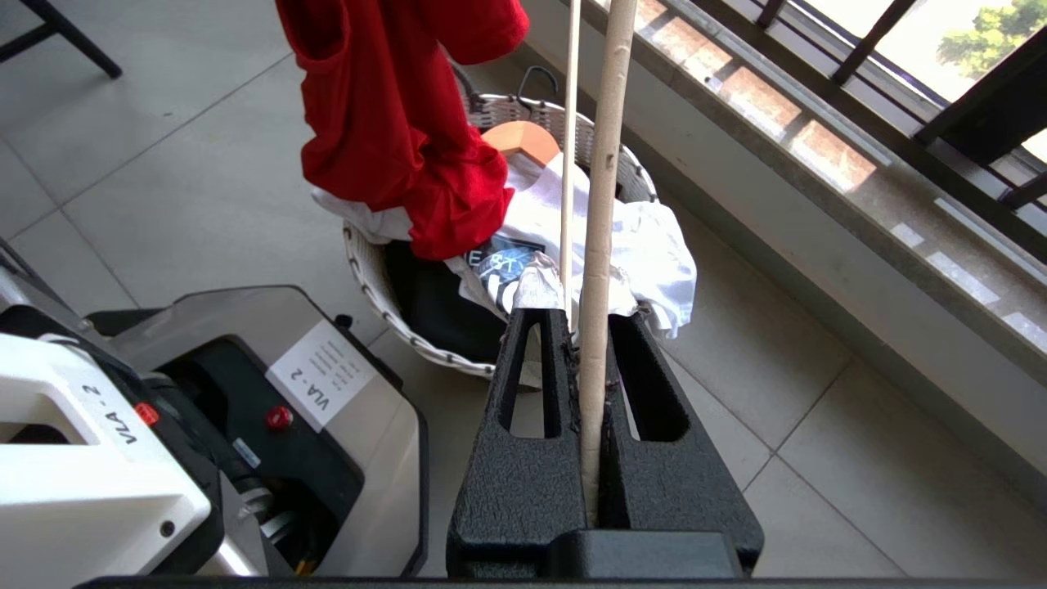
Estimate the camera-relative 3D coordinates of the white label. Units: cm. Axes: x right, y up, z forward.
(-24.2, -9.0, 63.2)
